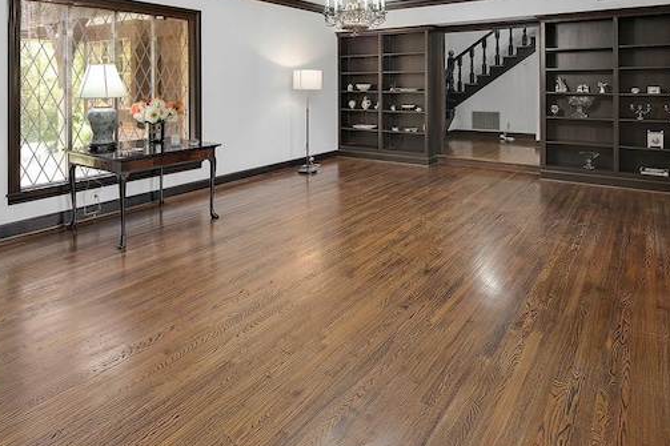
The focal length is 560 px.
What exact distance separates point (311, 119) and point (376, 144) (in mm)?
1223

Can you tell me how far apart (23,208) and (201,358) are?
3.21 metres

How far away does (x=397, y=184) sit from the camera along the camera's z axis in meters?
6.96

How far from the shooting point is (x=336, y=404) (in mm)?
2172

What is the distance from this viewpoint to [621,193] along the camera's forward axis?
6.25m

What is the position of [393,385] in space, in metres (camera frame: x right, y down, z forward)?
(0.24, 0.66, 2.29)

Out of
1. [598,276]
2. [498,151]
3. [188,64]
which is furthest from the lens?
[498,151]

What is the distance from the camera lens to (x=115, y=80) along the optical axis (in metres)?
4.85

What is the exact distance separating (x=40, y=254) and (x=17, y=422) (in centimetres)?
247

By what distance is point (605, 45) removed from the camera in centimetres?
666

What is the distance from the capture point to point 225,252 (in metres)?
4.26

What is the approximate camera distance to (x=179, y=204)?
6.01 meters

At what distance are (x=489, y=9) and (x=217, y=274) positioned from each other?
5.63 m

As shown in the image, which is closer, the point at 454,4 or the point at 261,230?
the point at 261,230

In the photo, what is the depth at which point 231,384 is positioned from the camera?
2348mm

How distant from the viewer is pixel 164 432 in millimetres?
2025

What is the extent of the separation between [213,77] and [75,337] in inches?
177

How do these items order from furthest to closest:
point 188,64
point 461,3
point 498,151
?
point 498,151 → point 461,3 → point 188,64

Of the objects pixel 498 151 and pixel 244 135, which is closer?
pixel 244 135

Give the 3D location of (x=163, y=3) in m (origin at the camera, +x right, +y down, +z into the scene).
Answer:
(-1.80, -2.32, 5.99)

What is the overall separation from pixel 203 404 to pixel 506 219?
364 centimetres

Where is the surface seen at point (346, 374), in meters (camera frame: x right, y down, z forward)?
(0.05, 0.64, 2.39)

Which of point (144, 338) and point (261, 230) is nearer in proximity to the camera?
point (144, 338)
